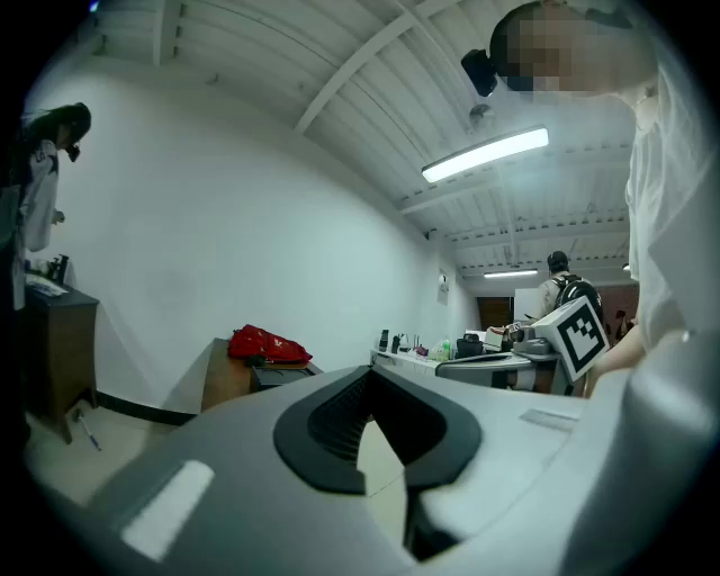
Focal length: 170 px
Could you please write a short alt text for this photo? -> A fisheye view past a gripper's black jaws shows people in a white-walled room with a sloping ceiling.
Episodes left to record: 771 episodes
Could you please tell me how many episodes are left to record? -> There are 771 episodes left to record.
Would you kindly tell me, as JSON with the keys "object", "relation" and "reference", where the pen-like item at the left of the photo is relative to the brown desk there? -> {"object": "pen-like item", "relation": "next to", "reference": "brown desk"}
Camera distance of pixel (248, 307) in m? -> 1.08
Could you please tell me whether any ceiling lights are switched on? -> Yes, they are on.
